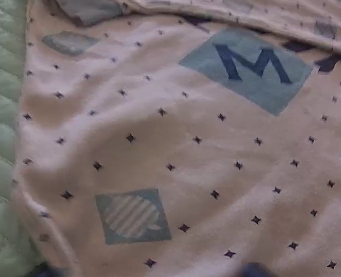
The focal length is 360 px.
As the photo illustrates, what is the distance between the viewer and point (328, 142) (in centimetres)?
20.2

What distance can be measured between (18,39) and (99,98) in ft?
0.29

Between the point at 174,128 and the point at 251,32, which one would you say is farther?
the point at 251,32

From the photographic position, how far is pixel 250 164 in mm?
182

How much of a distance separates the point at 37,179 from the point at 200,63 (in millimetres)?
122

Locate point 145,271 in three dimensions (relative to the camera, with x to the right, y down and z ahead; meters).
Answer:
(-0.010, 0.055, 0.143)

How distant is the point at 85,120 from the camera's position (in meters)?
0.17

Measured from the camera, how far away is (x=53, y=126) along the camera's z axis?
17.2 centimetres

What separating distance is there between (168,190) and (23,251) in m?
0.07

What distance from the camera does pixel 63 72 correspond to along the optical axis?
19.6 centimetres

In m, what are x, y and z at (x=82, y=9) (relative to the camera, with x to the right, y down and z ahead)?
(-0.061, -0.093, 0.239)

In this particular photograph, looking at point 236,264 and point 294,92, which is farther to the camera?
point 294,92

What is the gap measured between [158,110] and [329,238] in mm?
108

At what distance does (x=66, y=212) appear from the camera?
0.15m

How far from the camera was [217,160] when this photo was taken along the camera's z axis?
0.18m

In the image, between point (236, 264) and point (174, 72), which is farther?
point (174, 72)

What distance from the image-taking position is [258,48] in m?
0.24
